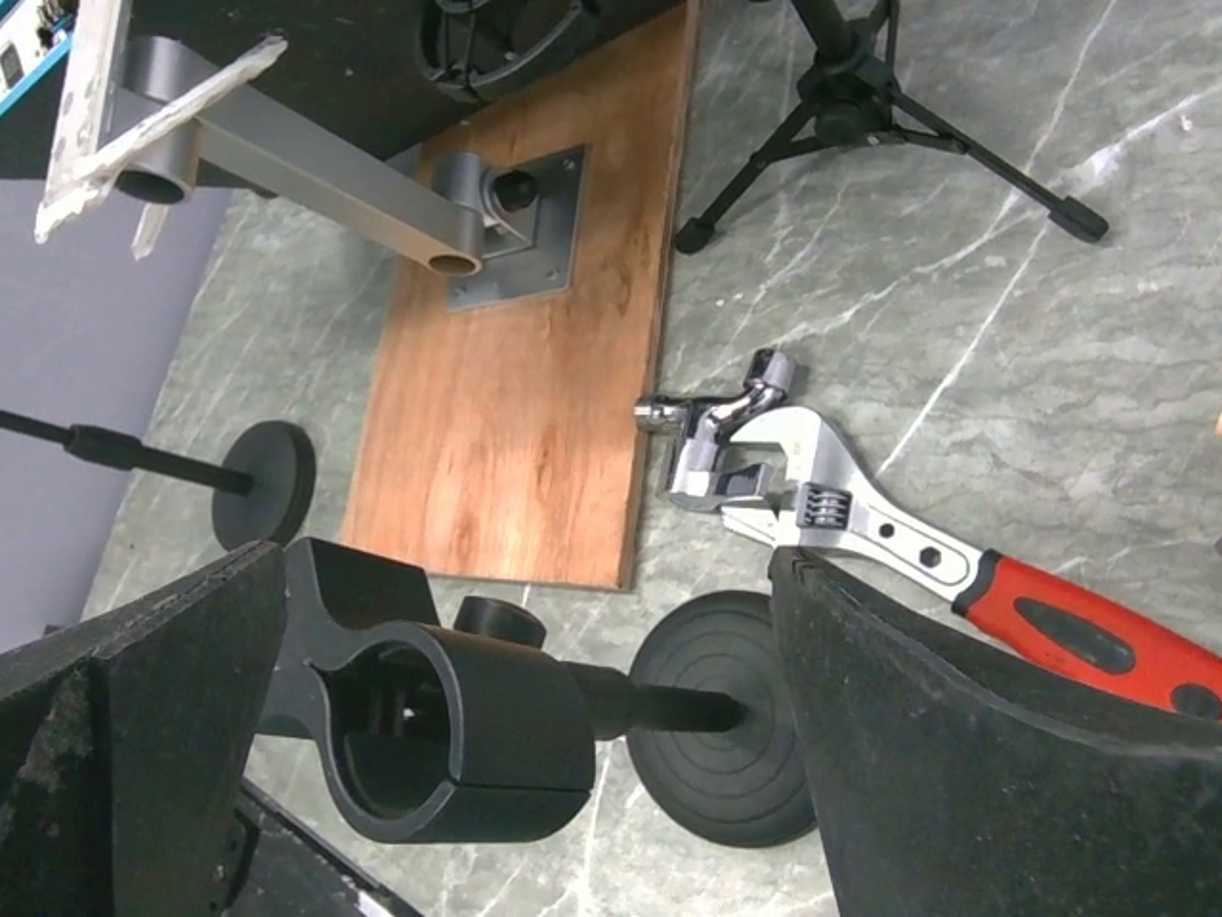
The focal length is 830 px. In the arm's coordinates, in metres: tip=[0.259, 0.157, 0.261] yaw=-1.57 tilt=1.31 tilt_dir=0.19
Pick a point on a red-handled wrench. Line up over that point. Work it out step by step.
Red-handled wrench: at (1072, 631)
Where the gripper would land: (908, 682)
Gap right in the picture ~ 0.063 m
Gap up in the picture ~ 0.012 m
Picture right, in the arm's axes = (cos(yaw), sin(yaw)) = (cos(-1.57), sin(-1.57)) = (0.001, -1.000)
Picture up, in the arm's axes = (-sin(yaw), cos(yaw)) = (1.000, 0.001)
Move = gap right * picture right + gap up * picture up = 0.063 * (0.001, -1.000) + 0.012 * (1.000, 0.001) = (0.012, -0.063) m
Target = tip + move = (0.259, 0.157) + (0.012, -0.063) = (0.271, 0.094) m
Distance to move = sqrt(0.012**2 + (-0.063)**2) = 0.064 m
Already lined up (within 0.02 m)? 0.064 >= 0.02, so no
